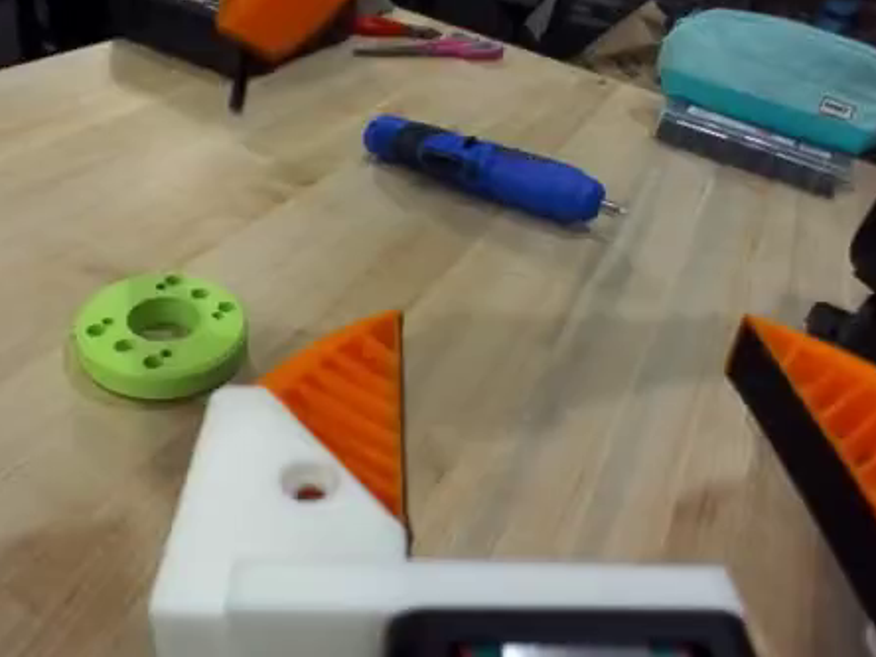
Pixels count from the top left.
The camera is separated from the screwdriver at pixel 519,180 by 570 millimeters.
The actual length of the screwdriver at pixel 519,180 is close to 233 millimeters.
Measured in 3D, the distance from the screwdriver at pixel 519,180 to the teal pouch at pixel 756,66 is 371 millimeters.
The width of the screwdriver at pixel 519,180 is 43 millimeters.
